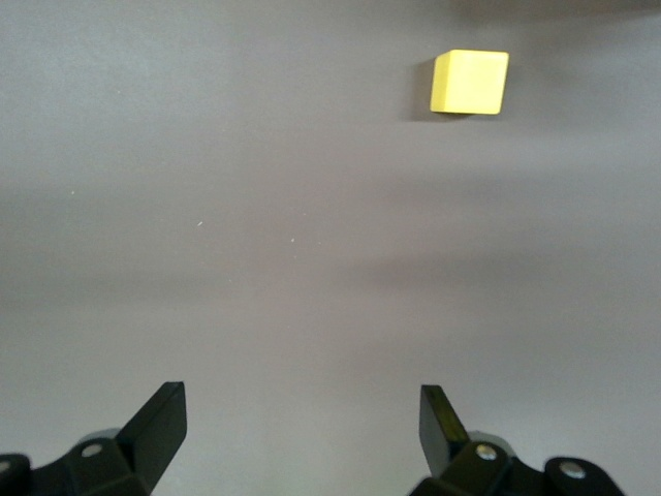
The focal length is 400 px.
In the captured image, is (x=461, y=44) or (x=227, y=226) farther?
(x=227, y=226)

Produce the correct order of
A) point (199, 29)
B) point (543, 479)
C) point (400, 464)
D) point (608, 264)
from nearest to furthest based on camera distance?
1. point (543, 479)
2. point (199, 29)
3. point (608, 264)
4. point (400, 464)

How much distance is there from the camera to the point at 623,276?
459 mm

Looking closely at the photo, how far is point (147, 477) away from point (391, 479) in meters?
0.52

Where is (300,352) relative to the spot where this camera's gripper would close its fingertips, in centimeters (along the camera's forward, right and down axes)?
(31.5, -2.9, 6.4)

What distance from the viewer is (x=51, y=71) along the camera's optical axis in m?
0.37

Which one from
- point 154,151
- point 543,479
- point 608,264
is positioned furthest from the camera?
point 608,264

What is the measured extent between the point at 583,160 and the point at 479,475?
41.7cm

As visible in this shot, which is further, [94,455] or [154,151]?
[154,151]

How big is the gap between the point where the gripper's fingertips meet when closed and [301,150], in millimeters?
287

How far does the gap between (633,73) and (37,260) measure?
2.112 feet

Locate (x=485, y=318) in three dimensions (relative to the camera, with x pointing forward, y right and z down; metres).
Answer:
(0.471, 0.181, 0.082)

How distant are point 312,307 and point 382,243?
0.357ft

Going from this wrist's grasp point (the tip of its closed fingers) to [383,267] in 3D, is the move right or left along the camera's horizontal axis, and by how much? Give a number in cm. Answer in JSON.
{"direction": "right", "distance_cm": 6.7}

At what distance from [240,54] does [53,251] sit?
0.947 feet

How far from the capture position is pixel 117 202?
1.352ft

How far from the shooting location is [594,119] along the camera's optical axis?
1.316 ft

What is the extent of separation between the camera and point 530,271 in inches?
17.84

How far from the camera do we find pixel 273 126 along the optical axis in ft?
1.29

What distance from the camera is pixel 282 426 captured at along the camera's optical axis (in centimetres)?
51.3

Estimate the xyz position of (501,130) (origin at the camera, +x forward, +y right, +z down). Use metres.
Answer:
(0.402, 0.170, -0.120)

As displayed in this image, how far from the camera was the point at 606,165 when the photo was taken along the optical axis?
0.42 metres

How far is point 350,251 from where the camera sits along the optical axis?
43.8 centimetres

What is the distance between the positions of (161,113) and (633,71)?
462mm

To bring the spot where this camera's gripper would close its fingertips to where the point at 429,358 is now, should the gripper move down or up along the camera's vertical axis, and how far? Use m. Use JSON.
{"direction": "down", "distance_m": 0.072}

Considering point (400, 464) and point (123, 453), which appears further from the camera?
point (400, 464)

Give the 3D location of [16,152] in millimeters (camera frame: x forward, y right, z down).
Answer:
(392, -314, -96)
